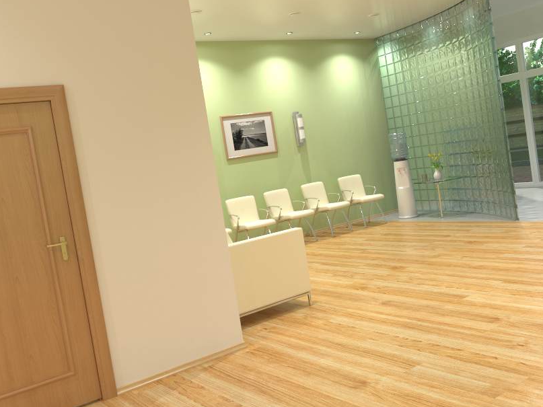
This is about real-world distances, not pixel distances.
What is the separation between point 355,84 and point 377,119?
82 centimetres

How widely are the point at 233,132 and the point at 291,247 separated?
431cm

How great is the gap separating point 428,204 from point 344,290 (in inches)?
211

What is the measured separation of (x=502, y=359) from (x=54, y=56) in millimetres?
3442

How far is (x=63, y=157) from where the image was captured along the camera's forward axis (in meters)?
3.94

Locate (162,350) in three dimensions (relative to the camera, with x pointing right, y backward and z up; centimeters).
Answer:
(-78, -432, -105)

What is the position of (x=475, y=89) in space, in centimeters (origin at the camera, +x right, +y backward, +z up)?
(316, -911, 177)

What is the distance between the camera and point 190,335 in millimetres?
4447

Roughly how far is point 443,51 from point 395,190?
9.41 ft

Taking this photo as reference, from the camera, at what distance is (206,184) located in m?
4.54

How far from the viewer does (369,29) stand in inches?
405

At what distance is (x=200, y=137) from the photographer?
452 cm

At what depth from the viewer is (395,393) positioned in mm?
3430

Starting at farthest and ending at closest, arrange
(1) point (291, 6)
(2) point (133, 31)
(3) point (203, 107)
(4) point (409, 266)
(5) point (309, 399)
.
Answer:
(1) point (291, 6), (4) point (409, 266), (3) point (203, 107), (2) point (133, 31), (5) point (309, 399)

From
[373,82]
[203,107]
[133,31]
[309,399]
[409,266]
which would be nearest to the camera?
[309,399]

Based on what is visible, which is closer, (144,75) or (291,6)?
(144,75)

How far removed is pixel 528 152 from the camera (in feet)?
39.2

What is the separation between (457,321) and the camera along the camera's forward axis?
14.7ft

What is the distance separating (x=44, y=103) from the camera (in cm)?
390

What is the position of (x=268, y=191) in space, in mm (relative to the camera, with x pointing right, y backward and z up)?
(-43, -9818, 201)

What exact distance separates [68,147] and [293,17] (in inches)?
210

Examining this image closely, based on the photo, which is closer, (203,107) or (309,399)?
(309,399)

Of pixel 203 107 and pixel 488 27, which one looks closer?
pixel 203 107
